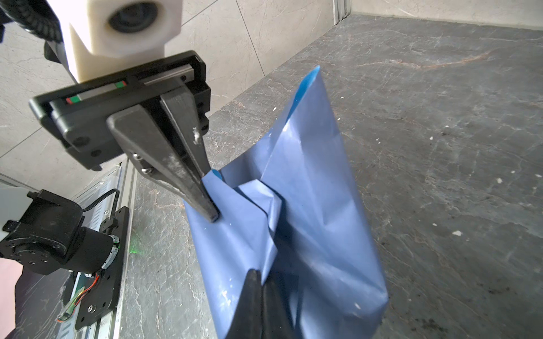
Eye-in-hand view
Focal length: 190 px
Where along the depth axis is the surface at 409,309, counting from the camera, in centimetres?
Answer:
Close to 16.5 centimetres.
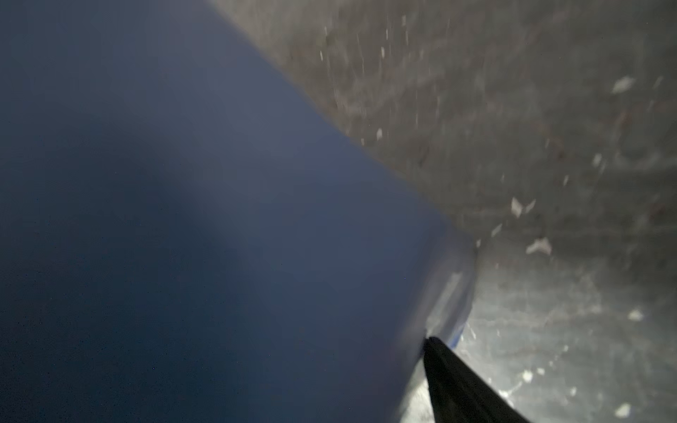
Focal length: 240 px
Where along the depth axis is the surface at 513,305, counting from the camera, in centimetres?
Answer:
Close to 14.7 centimetres.
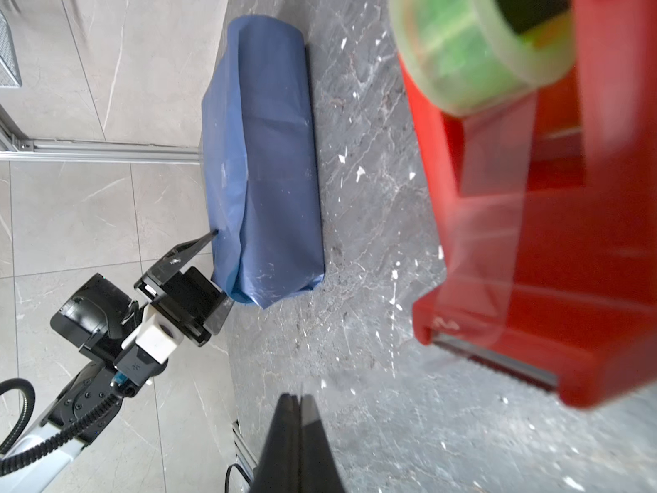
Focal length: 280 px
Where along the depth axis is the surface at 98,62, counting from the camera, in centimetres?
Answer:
Close to 47.9 centimetres.
